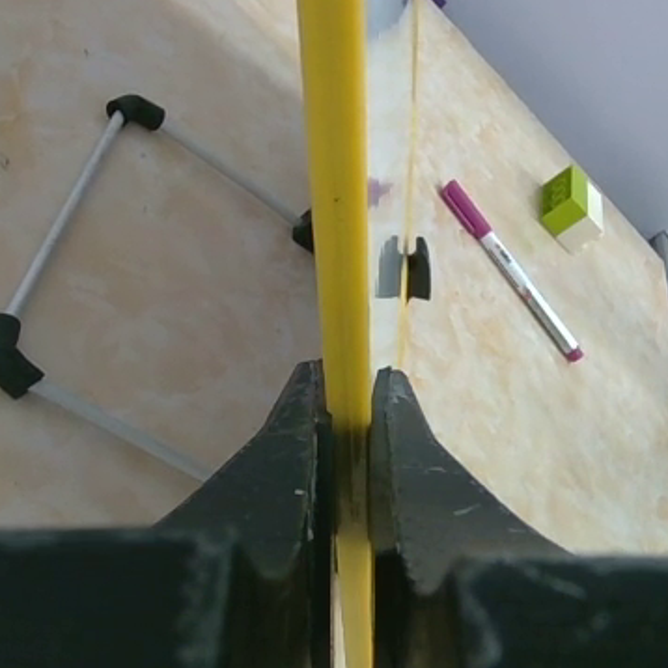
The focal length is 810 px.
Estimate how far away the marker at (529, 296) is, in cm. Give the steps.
True span ≈ 14.1 cm
Endpoints: (446, 185), (576, 359)
Span in pixels = √((576 - 446)² + (359 - 185)²) = 217 px
Distance from the camera = focal length × true span / span in pixels = 810 × 14.1 / 217 = 52.6 cm
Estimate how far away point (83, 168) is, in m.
0.305
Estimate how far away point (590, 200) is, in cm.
64.7
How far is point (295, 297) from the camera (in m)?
0.353
